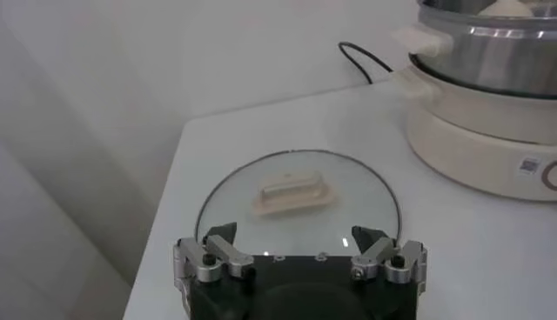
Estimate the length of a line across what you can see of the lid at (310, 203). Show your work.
Physical size: about 28.4 cm
Edges: (204, 203), (397, 203)
Size in pixels = 397 - 204 = 193 px
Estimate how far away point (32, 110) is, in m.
0.617
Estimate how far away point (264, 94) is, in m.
0.674
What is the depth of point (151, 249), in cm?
40.2
